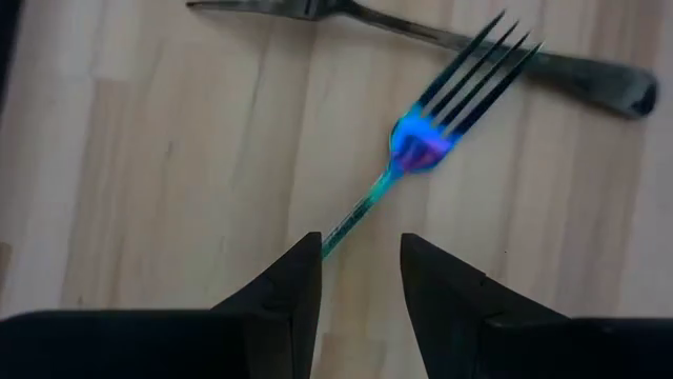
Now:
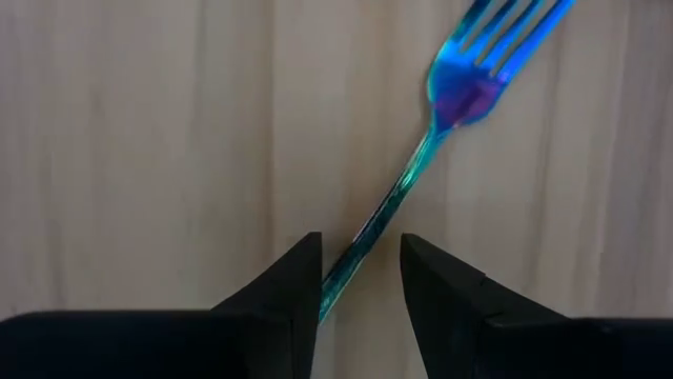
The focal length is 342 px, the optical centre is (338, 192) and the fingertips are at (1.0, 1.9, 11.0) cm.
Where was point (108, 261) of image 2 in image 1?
[154, 273]
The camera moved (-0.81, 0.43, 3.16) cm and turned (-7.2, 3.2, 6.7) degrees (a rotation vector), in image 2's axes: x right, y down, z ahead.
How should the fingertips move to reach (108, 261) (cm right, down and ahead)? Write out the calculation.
In image 1: (154, 273)
Lens distortion: small
With the camera's turn undone = (154, 273) rotated by (7.2, -3.2, -6.7) degrees = (142, 253)
Parallax in x = 142 - 108 = 34 px
Pixels from centre = 142 - 338 = -196 px
Depth = (focal length × move right - pixels from centre × move ahead) / parallax = (342 × (-0.81) - (-196) × 3.16) / 34 = (-277.02 - (-619.36)) / 34 = 342.34 / 34 = 10.1 cm
Right of the camera = (x - centre x) × depth / focal length = (108 - 338) × 10.1 / 342 = -6.8 cm
Down from the camera = (y - centre y) × depth / focal length = (261 - 192) × 10.1 / 342 = 2.0 cm
Offset = (right, down, depth) - fingertips = (-6.8, 2.0, 10.1) - (1.0, 1.9, 11.0) = (-7.8, 0.1, -0.9) cm
Between the fingers? no
